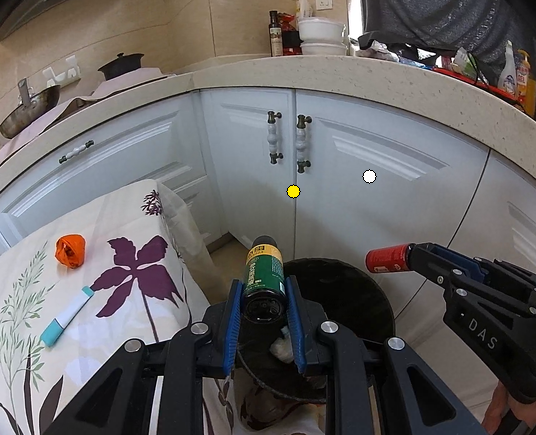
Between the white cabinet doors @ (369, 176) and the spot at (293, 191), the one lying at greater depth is the spot at (293, 191).
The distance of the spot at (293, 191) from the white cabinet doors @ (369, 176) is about 8.1 in.
